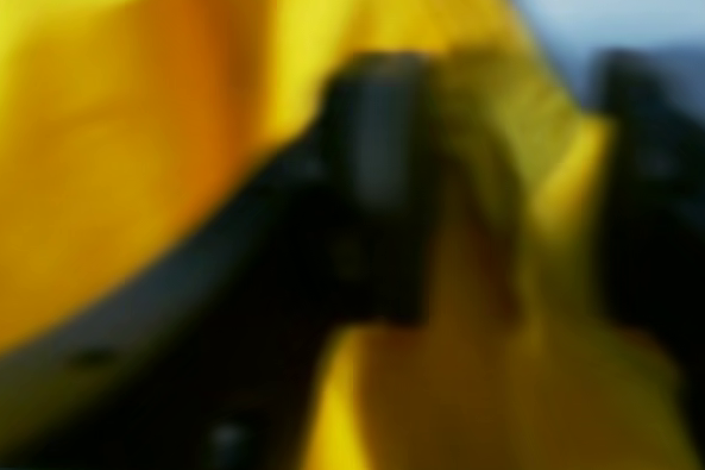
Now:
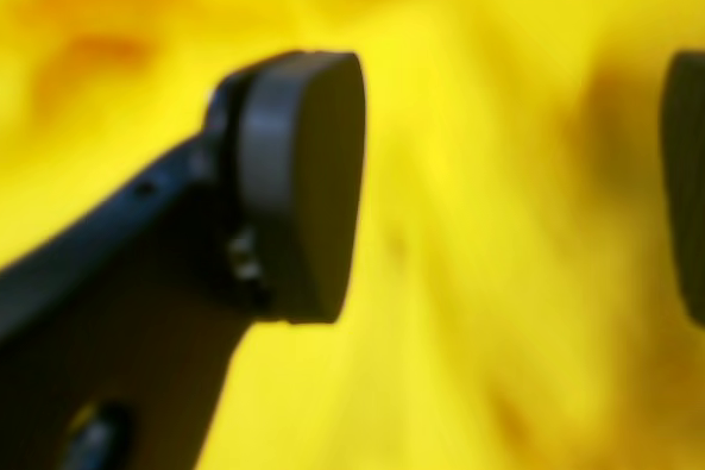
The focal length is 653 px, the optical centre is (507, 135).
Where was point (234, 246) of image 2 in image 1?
on the gripper
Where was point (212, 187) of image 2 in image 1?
on the gripper
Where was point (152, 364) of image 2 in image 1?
on the gripper
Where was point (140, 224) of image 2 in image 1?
on the gripper
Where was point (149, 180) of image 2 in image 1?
on the gripper
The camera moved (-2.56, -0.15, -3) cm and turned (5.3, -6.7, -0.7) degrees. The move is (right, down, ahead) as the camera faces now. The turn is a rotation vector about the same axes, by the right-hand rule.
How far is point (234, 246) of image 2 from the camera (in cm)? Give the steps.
In image 1: it moves with the camera, so can't triangulate
Estimated depth ~ 8.4 cm
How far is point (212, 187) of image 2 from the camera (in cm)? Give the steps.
In image 1: it moves with the camera, so can't triangulate
Estimated depth ~ 8.0 cm
